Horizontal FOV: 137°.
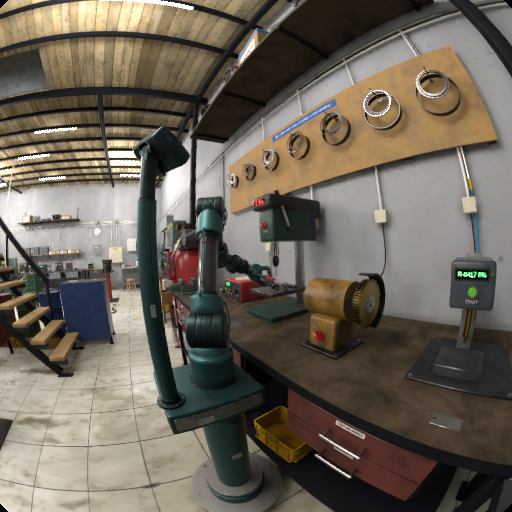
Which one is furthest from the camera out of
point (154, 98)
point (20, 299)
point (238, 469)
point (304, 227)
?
point (154, 98)

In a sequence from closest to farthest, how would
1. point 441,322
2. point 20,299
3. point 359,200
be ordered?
point 441,322, point 359,200, point 20,299

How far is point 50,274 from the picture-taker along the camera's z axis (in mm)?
4968

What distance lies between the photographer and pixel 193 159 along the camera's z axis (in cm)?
308.3

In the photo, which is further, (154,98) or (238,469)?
(154,98)

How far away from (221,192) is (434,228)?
7.960ft

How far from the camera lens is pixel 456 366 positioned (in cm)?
34.6

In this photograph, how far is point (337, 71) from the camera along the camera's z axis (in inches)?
40.84

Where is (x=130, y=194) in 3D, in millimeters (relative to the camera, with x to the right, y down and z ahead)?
(-4929, -2415, 7206)

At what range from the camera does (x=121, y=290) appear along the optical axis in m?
6.841

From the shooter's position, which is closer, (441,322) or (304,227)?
(441,322)

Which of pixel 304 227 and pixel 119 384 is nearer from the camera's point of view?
pixel 304 227

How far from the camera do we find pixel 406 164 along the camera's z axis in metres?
0.829

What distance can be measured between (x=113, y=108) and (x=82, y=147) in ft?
6.667

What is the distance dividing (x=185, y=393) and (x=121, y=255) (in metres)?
7.945

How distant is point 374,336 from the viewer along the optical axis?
75.5 cm

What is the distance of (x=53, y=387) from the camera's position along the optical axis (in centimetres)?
114.3

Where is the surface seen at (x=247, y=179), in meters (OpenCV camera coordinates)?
(-0.081, -0.729, 1.958)

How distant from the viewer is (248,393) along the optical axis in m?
0.565

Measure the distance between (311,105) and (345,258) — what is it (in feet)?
3.787

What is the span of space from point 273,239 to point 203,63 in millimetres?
3189

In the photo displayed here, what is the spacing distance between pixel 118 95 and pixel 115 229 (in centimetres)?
560.6

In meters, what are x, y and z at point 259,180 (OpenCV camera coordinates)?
(0.032, -0.684, 1.864)
